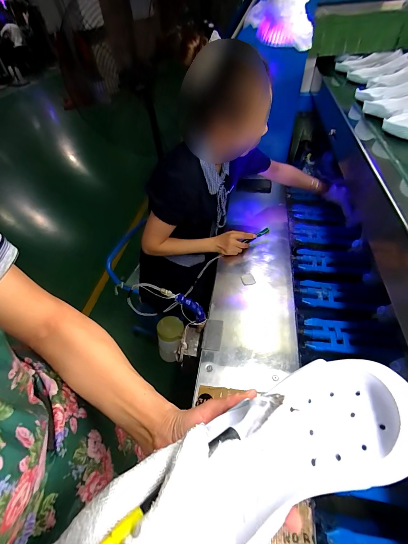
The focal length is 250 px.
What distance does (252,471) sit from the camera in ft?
0.69

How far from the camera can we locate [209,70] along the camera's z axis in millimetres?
704

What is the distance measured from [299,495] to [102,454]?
0.26 m

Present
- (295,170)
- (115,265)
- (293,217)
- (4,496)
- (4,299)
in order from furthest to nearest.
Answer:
1. (115,265)
2. (293,217)
3. (295,170)
4. (4,299)
5. (4,496)

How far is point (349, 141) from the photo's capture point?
0.85 meters

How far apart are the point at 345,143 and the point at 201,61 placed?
21.80 inches

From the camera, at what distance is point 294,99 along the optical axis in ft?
3.16

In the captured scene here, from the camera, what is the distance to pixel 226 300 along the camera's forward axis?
0.73 meters

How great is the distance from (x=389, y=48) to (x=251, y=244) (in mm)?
768

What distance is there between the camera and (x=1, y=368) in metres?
0.20

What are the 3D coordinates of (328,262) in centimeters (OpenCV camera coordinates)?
(42.5, -3.2, 85.7)

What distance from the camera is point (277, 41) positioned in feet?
1.70

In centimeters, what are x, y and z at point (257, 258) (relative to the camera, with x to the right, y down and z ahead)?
(17.7, -4.5, 82.6)

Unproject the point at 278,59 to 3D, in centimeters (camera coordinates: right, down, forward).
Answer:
(17.1, -48.6, 57.5)

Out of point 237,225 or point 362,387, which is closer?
point 362,387

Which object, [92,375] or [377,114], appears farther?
[377,114]

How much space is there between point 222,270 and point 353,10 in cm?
88.1

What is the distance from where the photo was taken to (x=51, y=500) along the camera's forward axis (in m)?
0.26

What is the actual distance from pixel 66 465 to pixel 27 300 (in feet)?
0.63

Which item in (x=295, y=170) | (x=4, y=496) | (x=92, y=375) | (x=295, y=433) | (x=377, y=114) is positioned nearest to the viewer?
(x=4, y=496)

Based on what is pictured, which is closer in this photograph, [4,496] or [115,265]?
[4,496]

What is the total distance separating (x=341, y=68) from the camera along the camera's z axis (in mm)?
833

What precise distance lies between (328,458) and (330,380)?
0.178 feet
